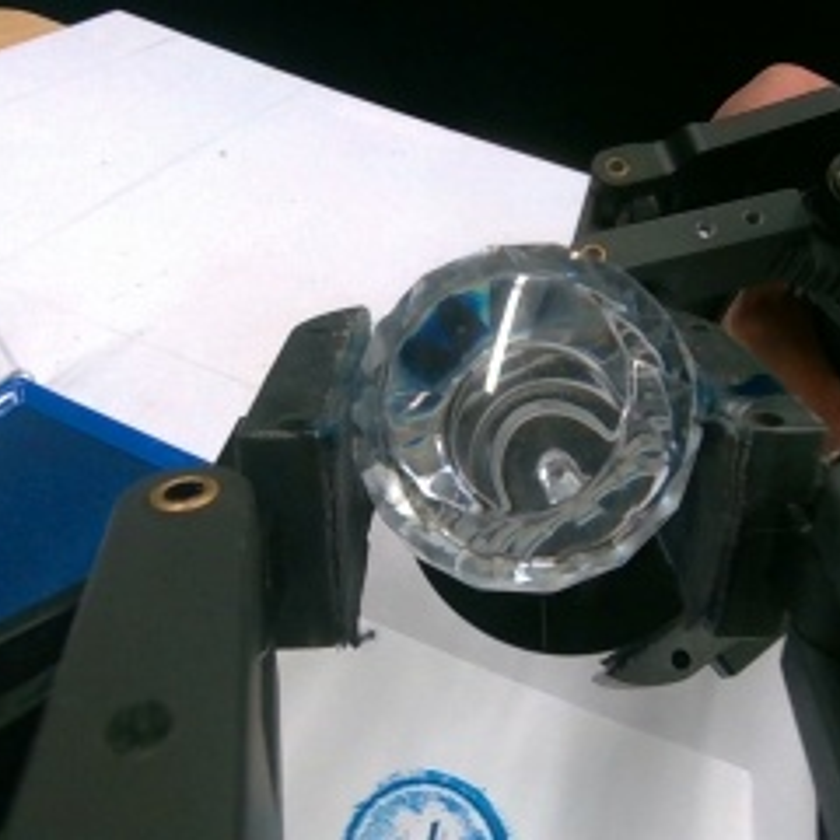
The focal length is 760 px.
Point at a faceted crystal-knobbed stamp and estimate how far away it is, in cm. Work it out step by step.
Position in the image: (526, 421)
Edges: (526, 246), (526, 589)
Span in pixels = 589 - 246 = 343 px
Physical span ≈ 3.9 cm
Distance from the camera = focal length * physical span / span in pixels = 760 * 3.9 / 343 = 8.6 cm
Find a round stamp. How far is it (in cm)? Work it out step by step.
Position in the image: (449, 799)
Edges: (358, 805), (491, 805)
Span in pixels = 491 - 358 = 133 px
Physical span ≈ 3.4 cm
Distance from the camera = focal length * physical span / span in pixels = 760 * 3.4 / 133 = 19.4 cm
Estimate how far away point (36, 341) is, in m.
0.28
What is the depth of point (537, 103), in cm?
79.1
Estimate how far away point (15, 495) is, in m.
0.22
